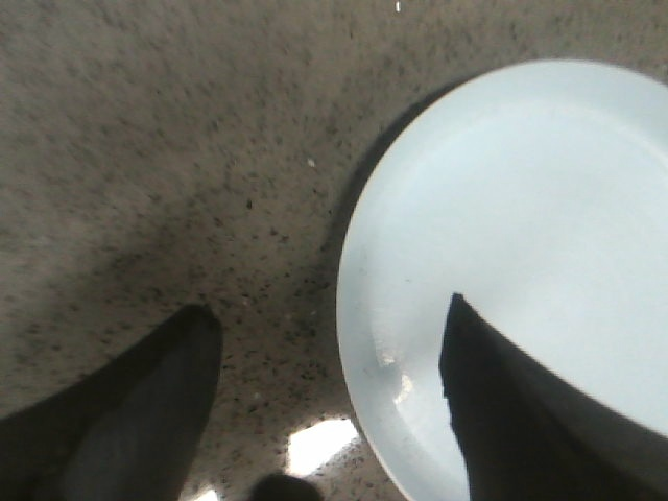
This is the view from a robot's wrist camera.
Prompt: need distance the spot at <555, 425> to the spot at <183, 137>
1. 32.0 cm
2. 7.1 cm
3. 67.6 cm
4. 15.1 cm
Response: 4

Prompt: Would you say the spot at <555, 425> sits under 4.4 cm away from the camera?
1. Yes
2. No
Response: 2

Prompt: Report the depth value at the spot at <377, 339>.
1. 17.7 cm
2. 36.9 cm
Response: 1

